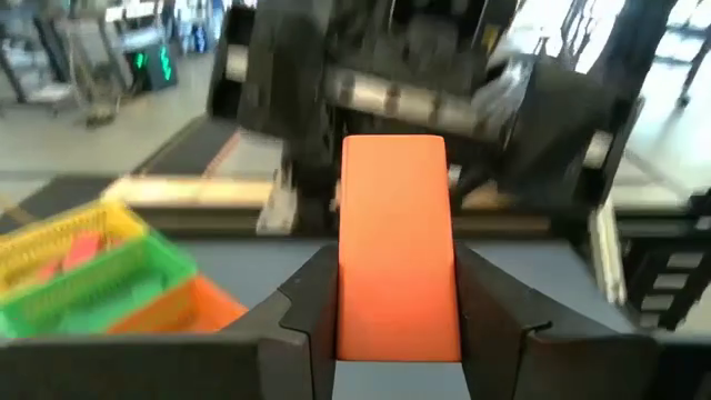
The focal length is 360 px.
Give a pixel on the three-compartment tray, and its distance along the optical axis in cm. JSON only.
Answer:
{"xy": [168, 267], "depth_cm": 40.4}

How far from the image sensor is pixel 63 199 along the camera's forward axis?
7.276 ft

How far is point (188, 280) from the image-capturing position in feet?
1.184

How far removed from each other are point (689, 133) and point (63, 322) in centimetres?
407.6

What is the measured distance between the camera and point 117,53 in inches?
154.29

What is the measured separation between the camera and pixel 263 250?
486 millimetres

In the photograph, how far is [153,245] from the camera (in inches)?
16.31

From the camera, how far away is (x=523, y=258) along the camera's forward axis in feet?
1.551

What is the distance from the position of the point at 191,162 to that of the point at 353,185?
2830 mm

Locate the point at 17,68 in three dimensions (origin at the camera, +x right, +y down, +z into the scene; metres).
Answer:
(-3.521, -1.396, 3.682)

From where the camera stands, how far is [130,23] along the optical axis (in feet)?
13.335

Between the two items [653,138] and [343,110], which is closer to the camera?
[343,110]

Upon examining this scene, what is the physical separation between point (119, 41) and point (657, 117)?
217.09 inches

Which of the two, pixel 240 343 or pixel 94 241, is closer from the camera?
pixel 240 343

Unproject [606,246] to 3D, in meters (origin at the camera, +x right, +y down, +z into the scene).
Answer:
(0.305, 0.052, 0.439)

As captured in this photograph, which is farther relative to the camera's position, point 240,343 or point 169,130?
point 169,130

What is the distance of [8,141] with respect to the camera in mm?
2951

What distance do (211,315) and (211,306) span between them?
0.011m
